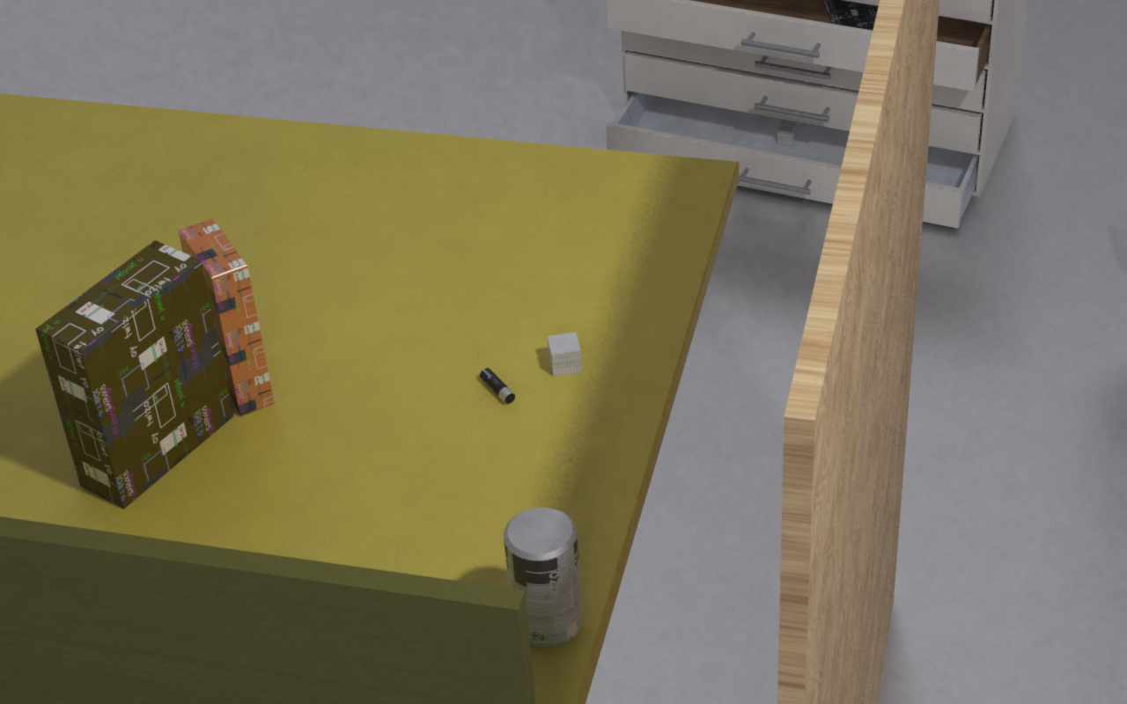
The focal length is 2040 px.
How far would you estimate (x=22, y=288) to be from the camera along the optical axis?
2.328 meters

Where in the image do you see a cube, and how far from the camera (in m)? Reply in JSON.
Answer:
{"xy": [564, 354], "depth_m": 2.144}

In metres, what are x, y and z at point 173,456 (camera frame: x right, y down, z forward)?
(-0.398, 0.107, 2.078)

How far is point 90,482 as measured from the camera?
2.052 m

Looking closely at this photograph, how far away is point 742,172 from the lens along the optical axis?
3608 millimetres

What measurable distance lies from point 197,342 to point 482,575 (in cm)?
38.0

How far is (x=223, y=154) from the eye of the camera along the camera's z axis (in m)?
2.513

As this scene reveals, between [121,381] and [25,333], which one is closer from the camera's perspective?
[121,381]

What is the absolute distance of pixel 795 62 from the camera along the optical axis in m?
3.563

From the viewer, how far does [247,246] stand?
7.761 feet

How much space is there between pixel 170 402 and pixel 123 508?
0.379 ft

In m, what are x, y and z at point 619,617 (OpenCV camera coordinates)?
(0.079, 0.377, 2.887)

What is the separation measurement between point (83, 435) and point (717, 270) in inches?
65.58

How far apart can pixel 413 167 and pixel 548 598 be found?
80.1 cm

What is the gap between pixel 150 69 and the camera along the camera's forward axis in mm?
4072

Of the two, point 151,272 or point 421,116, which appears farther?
point 421,116

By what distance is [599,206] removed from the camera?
2.390 m

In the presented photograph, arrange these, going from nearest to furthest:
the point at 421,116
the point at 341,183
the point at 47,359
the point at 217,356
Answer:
1. the point at 47,359
2. the point at 217,356
3. the point at 341,183
4. the point at 421,116
